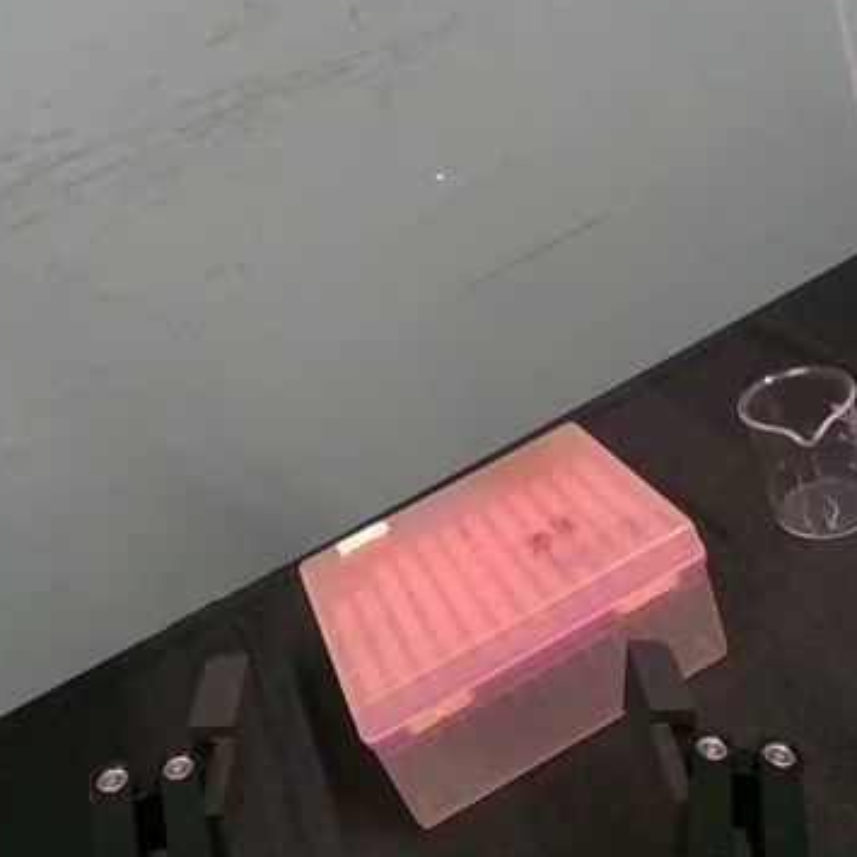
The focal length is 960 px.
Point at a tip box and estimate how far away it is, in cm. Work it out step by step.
Position in the image: (508, 614)
Opposite edges: (347, 705), (689, 521)
Size in pixels = √((689 − 347)² + (705 − 521)²) = 388 px
Physical size ≈ 11.9 cm
Distance = focal length × physical size ÷ size in pixels = 960 × 11.9 ÷ 388 = 29.4 cm
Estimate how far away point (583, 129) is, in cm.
70.2
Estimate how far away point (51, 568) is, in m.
0.68
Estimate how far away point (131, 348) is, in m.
0.65
